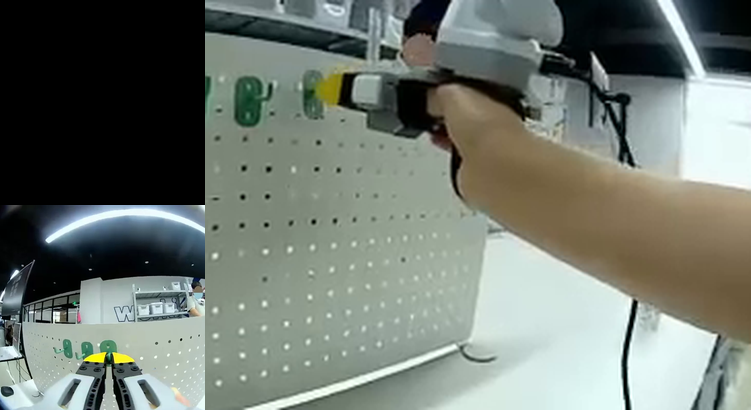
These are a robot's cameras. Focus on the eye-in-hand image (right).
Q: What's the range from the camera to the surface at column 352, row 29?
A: 266.8 centimeters
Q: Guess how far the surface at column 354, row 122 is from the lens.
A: 42.0 centimeters
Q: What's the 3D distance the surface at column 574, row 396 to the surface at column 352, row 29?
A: 272.5 centimeters
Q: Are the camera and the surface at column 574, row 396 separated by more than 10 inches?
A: yes
